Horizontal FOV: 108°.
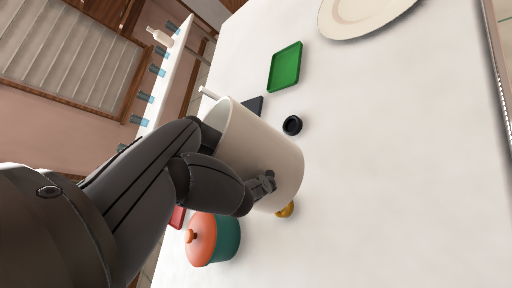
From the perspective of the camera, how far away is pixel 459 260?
0.215 m

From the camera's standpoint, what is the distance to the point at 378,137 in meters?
0.312

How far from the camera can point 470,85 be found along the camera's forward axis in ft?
0.834

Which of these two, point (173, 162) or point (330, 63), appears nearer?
point (173, 162)

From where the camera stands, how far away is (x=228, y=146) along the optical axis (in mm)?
130

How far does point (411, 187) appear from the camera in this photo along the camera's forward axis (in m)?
0.264

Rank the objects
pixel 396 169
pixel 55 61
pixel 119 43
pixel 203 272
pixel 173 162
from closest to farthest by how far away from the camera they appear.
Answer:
pixel 173 162 < pixel 396 169 < pixel 203 272 < pixel 55 61 < pixel 119 43

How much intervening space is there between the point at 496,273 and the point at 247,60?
0.721 metres

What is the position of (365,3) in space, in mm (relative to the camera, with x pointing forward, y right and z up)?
(405, 236, 302)

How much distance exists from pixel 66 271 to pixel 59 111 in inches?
113.21

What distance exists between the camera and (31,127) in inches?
73.23

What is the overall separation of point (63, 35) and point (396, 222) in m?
3.199

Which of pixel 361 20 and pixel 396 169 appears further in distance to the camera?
pixel 361 20

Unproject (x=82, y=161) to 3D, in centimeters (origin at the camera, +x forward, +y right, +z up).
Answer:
(210.4, -194.0, -19.6)

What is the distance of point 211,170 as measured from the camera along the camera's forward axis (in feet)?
0.270

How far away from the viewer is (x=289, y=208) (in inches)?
14.58

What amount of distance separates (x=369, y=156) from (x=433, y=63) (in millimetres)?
170

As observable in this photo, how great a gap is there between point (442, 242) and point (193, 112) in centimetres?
288.4

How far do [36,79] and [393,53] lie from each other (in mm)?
2956

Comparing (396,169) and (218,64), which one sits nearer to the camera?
(396,169)

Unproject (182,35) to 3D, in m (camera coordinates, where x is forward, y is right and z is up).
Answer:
(1.568, -0.612, 0.904)

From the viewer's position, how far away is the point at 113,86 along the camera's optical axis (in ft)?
7.703

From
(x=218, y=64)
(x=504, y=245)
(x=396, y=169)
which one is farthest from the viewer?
(x=218, y=64)
